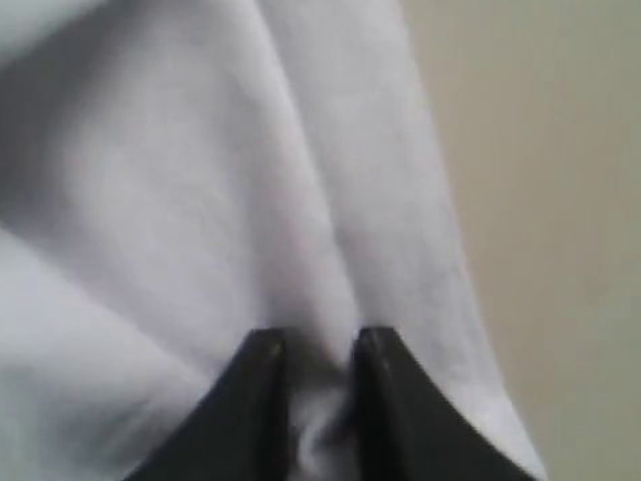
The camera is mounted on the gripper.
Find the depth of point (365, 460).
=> Around 11.0 centimeters.
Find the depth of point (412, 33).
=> Around 11.7 centimeters.
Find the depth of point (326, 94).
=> Around 11.6 centimeters.
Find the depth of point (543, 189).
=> Around 12.8 centimeters.
